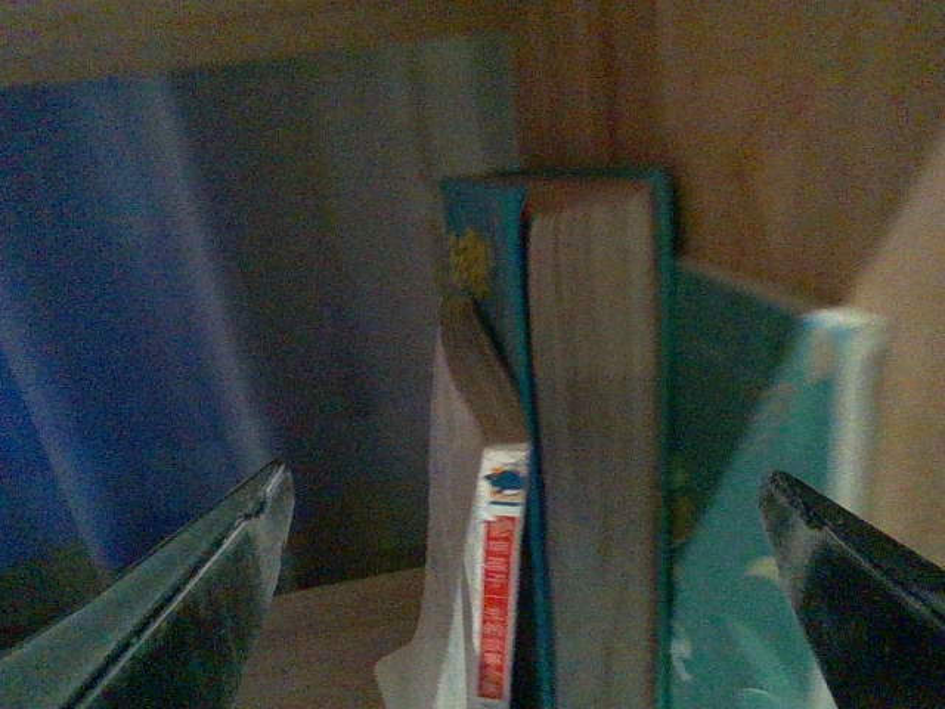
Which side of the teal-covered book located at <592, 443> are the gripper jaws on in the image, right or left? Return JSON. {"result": "left"}
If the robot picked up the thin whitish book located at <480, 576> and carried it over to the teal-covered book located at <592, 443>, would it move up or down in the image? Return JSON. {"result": "up"}
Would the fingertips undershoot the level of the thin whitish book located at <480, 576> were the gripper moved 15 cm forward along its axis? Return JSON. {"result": false}
